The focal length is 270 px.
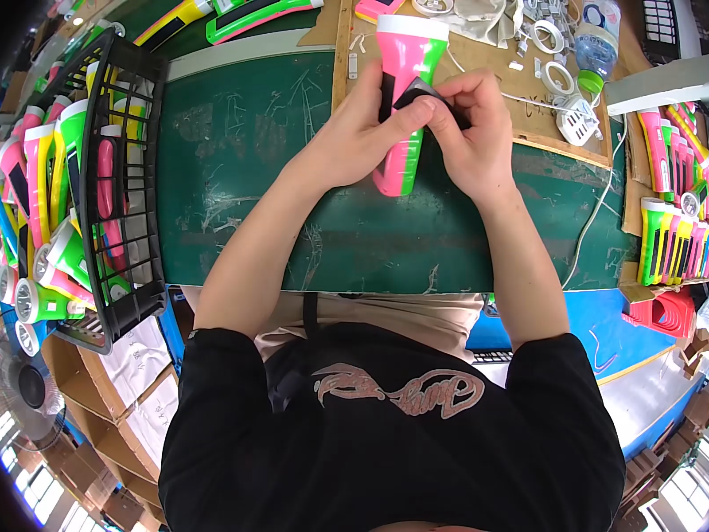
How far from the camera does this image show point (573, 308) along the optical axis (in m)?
1.102

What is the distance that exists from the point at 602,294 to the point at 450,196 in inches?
59.16

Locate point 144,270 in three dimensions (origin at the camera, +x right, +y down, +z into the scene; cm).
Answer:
(-28.9, 0.7, 29.2)

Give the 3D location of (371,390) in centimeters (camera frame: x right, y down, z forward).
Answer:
(1.4, 11.4, 23.0)

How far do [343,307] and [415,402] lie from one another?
0.231 metres

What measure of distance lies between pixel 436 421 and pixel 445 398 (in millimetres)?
25

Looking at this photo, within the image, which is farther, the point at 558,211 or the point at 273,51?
the point at 558,211

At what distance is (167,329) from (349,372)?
1.818 ft

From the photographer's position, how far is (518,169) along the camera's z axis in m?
0.284

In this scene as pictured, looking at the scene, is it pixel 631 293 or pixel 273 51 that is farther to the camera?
pixel 631 293

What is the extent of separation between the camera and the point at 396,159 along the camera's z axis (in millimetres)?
218

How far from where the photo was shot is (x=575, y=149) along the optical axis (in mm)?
247

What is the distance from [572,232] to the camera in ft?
0.988

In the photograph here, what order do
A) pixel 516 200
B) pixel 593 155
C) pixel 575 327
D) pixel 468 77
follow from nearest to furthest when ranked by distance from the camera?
pixel 468 77 → pixel 516 200 → pixel 593 155 → pixel 575 327

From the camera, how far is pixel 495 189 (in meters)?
0.206

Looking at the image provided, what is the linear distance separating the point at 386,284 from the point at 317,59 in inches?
11.43

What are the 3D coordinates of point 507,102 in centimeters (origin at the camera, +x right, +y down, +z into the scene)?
(18.7, -20.6, 25.6)

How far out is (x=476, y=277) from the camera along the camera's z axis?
324 millimetres

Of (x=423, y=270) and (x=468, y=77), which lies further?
(x=423, y=270)

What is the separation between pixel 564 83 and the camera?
23.7 centimetres

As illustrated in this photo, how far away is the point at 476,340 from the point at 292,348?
372 mm

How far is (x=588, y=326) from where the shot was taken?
1110mm

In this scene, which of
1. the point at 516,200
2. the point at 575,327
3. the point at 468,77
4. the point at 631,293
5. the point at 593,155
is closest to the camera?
the point at 468,77
